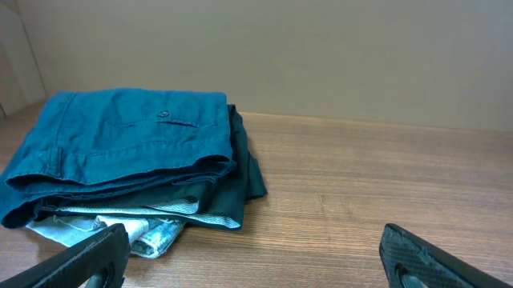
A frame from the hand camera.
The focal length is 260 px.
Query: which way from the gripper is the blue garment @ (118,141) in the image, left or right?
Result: Left
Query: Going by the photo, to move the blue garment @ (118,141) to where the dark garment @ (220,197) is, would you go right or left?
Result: Right
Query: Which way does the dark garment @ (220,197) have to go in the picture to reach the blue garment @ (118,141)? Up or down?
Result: Up
